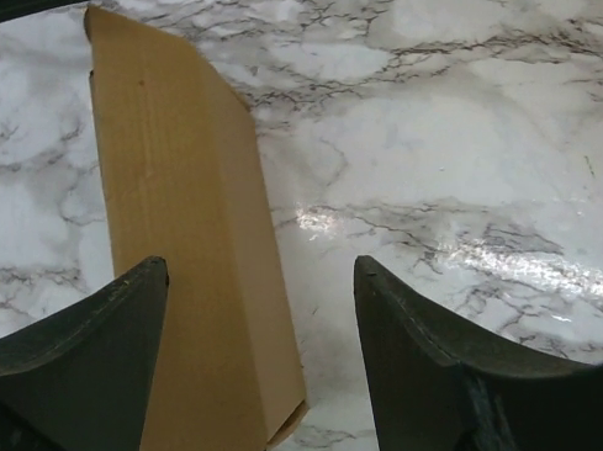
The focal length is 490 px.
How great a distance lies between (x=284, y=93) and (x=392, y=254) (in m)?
0.121

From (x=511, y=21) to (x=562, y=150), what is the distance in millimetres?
83

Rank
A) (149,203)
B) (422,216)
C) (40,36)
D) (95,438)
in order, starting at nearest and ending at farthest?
(95,438) → (149,203) → (422,216) → (40,36)

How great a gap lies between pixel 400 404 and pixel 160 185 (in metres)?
0.131

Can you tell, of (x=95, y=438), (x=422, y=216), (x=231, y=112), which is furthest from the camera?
(x=422, y=216)

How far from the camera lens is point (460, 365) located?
0.224 ft

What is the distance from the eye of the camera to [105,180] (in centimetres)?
18.4

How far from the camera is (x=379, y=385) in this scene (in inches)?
4.51

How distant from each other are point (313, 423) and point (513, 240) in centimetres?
14.7

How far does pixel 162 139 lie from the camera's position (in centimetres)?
19.4

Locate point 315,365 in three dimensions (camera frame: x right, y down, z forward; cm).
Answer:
(0.7, 7.8, 27.5)

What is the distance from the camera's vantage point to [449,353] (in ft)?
0.255

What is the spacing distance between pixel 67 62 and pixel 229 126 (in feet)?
0.594

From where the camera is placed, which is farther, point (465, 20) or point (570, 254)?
point (465, 20)

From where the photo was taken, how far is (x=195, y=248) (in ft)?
0.621

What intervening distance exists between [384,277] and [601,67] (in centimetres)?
22.9

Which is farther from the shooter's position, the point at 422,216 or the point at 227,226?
the point at 422,216

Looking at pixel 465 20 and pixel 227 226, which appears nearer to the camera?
pixel 227 226

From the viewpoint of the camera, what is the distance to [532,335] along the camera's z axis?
0.257 metres

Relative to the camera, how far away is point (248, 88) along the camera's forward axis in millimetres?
309

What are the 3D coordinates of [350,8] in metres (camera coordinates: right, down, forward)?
(0.031, -0.139, 0.303)

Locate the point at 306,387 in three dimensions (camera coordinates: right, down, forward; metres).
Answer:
(0.002, 0.090, 0.274)

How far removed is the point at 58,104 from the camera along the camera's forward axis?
1.100ft
